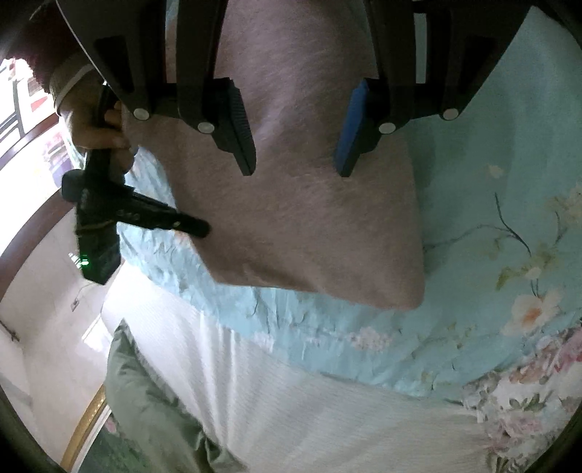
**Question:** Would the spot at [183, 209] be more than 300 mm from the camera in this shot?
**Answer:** No

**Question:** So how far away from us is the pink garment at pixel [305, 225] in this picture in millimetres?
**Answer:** Roughly 169 mm

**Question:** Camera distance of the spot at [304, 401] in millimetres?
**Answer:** Roughly 348 mm

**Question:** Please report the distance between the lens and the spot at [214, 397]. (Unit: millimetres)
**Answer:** Roughly 387 mm

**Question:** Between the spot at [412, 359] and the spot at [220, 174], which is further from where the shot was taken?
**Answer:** The spot at [412, 359]

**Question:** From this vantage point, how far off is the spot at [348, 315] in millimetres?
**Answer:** Roughly 277 mm

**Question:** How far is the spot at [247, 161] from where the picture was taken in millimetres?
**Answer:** Roughly 104 mm

